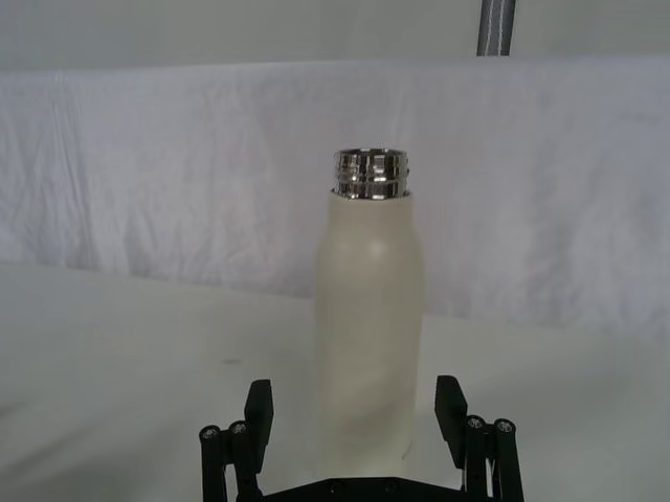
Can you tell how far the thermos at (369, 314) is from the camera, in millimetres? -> 216 mm
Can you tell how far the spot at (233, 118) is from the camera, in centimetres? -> 57.7 cm
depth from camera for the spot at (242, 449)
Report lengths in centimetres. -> 14.4 cm
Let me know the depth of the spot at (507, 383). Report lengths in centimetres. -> 39.9 cm
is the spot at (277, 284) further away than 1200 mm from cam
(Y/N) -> N
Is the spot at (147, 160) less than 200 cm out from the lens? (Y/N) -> Y
